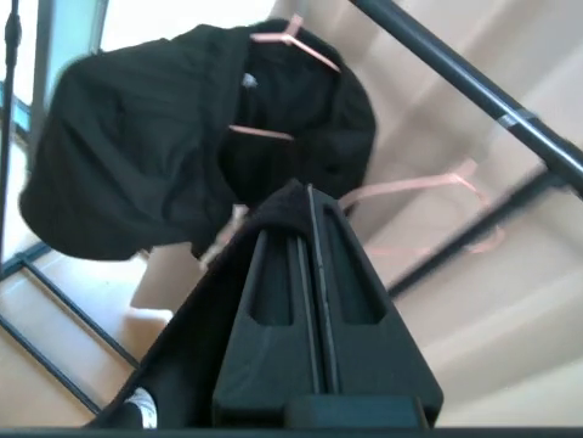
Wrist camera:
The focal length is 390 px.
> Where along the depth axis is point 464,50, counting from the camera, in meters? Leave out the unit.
0.583
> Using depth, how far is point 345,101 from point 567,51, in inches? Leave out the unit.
10.8
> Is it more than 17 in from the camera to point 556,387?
Yes.
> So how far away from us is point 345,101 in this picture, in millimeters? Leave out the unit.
514
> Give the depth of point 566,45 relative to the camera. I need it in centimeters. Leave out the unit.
49.7
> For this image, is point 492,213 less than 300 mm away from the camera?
No.
